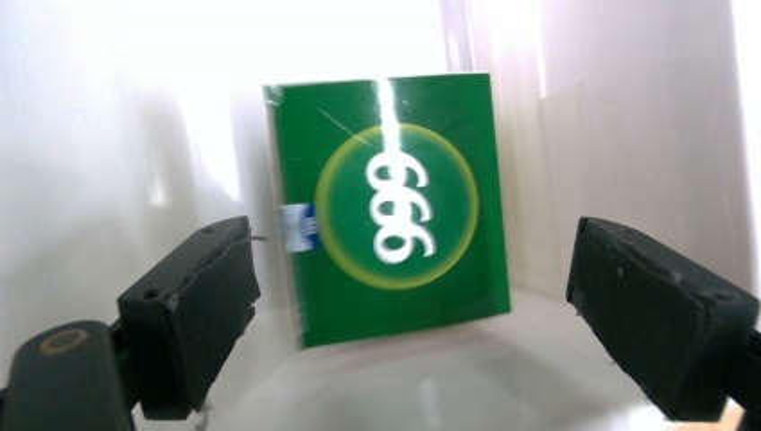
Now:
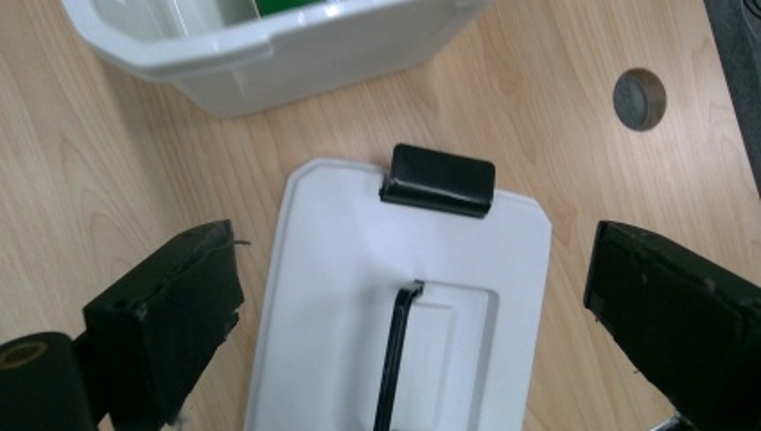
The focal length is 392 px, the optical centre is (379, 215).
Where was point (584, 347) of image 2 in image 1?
out of view
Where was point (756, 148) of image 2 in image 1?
out of view
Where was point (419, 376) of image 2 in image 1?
out of view
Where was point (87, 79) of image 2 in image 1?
[75, 252]
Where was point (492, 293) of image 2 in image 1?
out of view
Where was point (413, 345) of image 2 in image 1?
out of view
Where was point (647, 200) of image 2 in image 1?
out of view
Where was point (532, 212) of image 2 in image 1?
out of view
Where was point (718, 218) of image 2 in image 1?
out of view
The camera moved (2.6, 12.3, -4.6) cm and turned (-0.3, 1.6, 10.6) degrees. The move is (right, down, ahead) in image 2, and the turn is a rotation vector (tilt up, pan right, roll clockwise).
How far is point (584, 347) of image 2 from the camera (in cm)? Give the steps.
In image 1: out of view, so can't triangulate
Estimated depth ≈ 29.7 cm
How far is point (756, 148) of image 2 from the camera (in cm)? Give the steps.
In image 1: out of view, so can't triangulate
Estimated depth ≈ 111.0 cm
